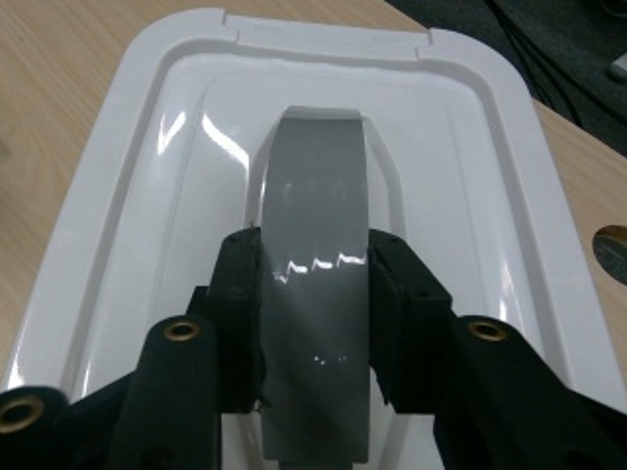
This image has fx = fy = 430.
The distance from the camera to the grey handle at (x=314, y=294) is 9.4 cm.
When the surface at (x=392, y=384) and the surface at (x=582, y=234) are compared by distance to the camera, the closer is the surface at (x=392, y=384).
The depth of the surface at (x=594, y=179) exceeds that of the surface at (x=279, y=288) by 25.4 cm.
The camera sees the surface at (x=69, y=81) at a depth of 32.3 cm.
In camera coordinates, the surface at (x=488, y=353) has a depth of 6.8 cm.
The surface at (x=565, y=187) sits 34.1 cm from the camera.
